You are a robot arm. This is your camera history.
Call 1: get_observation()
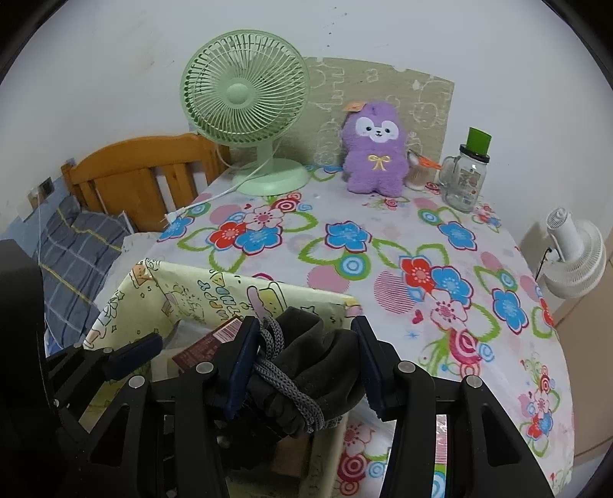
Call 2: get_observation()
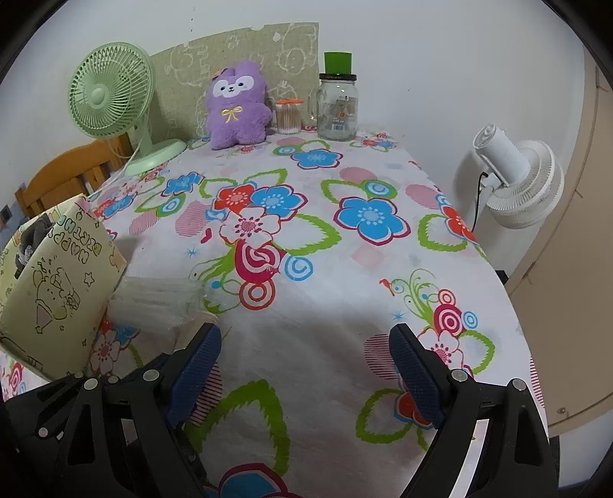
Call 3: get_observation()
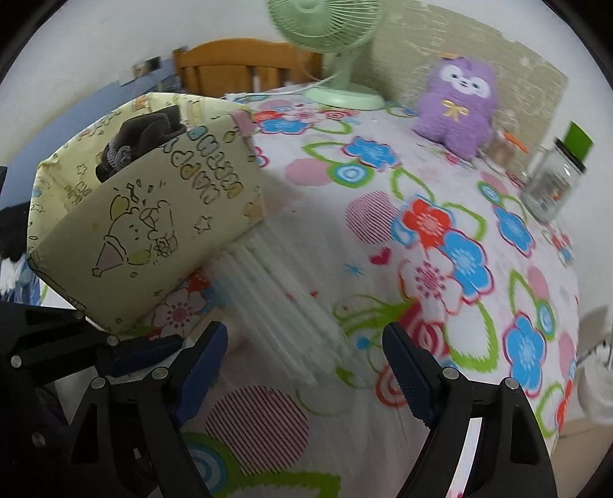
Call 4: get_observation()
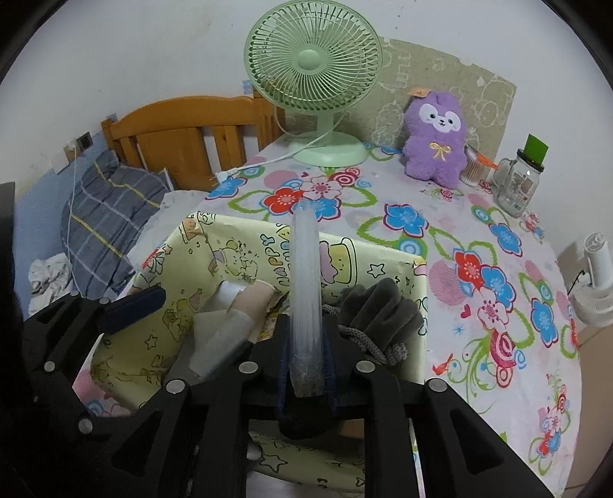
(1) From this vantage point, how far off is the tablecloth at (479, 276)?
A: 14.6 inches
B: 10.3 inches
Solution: B
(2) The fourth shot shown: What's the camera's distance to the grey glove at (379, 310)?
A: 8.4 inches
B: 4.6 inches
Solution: B
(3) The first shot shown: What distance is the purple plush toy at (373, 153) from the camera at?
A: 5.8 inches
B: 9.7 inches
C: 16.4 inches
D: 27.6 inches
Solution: C
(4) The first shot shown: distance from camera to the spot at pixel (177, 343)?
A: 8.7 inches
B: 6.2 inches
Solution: A
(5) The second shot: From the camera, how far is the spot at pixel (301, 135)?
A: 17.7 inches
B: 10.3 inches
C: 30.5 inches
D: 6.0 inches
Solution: A
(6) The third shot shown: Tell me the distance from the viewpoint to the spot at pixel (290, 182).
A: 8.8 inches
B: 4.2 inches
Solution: A
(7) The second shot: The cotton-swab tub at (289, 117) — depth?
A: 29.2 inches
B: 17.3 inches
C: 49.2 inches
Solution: B
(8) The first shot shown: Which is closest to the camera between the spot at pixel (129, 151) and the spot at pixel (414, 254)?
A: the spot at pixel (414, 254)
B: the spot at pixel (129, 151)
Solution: A
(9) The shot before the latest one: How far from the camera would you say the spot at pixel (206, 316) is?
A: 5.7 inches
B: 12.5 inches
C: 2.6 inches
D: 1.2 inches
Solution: A
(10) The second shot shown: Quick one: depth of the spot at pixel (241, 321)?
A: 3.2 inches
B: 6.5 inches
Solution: B
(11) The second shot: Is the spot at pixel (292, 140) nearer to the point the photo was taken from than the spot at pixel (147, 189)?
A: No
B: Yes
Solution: A
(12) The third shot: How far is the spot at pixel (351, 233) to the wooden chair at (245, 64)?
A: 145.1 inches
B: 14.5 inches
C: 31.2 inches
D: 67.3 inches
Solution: C
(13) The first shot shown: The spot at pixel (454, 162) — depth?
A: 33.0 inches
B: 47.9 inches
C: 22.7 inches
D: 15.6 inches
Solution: D
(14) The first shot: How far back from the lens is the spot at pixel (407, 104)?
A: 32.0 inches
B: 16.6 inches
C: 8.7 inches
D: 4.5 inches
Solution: B
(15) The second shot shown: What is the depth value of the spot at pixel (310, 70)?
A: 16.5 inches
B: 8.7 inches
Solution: A
